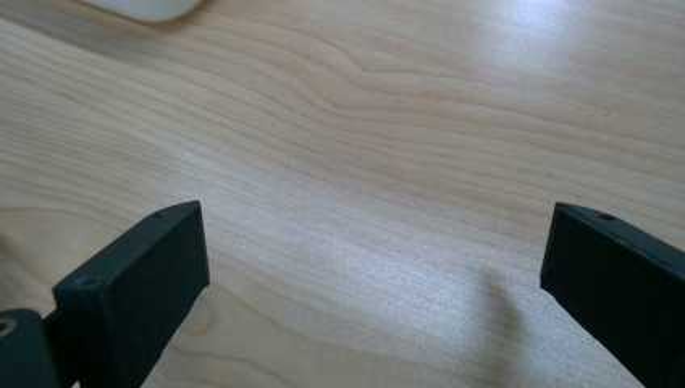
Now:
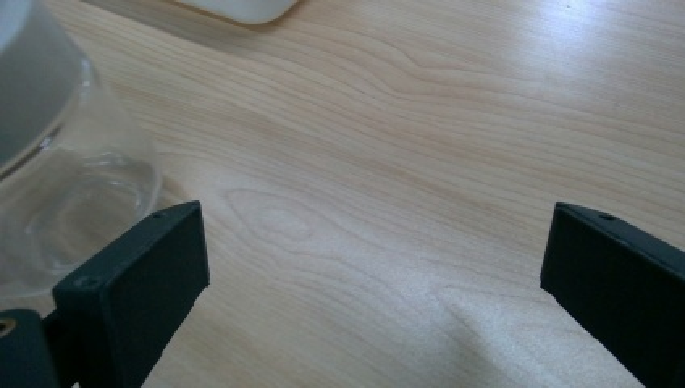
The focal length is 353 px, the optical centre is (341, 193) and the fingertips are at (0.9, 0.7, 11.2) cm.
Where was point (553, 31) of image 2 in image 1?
[527, 20]
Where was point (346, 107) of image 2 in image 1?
[269, 131]
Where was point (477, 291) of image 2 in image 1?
out of view
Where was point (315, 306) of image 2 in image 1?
out of view
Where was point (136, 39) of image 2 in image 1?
[1, 44]
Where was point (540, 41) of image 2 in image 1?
[512, 32]
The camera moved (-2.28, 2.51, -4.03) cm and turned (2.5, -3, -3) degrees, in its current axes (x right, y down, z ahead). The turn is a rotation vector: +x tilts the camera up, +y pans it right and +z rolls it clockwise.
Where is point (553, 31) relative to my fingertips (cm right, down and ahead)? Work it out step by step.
In image 1: (527, 20)
Lens distortion: small
Without the rotation = (527, 20) rotated by (-2.5, 3, 3) degrees = (556, 44)
Disparity in y = 44 - 31 = 13 px
Pixels from centre = 44 - 193 = -149 px
Depth = (focal length * move down - pixels from centre * move ahead) / disparity = (353 * 2.51 - (-149) * (-4.03)) / 13 = (886.03 - 600.47) / 13 = 285.56 / 13 = 22.0 cm
Right of the camera ~ 13.4 cm
Down from the camera ~ -10.2 cm
Offset = (right, down, depth) - fingertips = (13.4, -10.2, 22.0) - (0.9, 0.7, 11.2) = (12.5, -10.9, 10.8) cm
If I closed now, would that point be between the fingertips? no
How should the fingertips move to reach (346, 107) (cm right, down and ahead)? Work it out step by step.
In image 1: (269, 131)
Lens distortion: small
Without the rotation = (269, 131) rotated by (-2.5, 3, 3) degrees = (291, 144)
Disparity in x = 291 - 346 = -55 px
Pixels from centre = 291 - 341 = -50 px
Depth = (focal length * move right - pixels from centre * move ahead) / disparity = (353 * (-2.28) - (-50) * (-4.03)) / (-55) = (-804.84 - 201.5) / (-55) = -1006.34 / (-55) = 18.3 cm
Right of the camera = (x - centre x) * depth / focal length = (346 - 341) * 18.3 / 353 = 0.3 cm
Down from the camera = (y - centre y) * depth / focal length = (107 - 193) * 18.3 / 353 = -4.5 cm
Offset = (right, down, depth) - fingertips = (0.3, -4.5, 18.3) - (0.9, 0.7, 11.2) = (-0.6, -5.2, 7.1) cm
If I closed now, would that point be between the fingertips? no
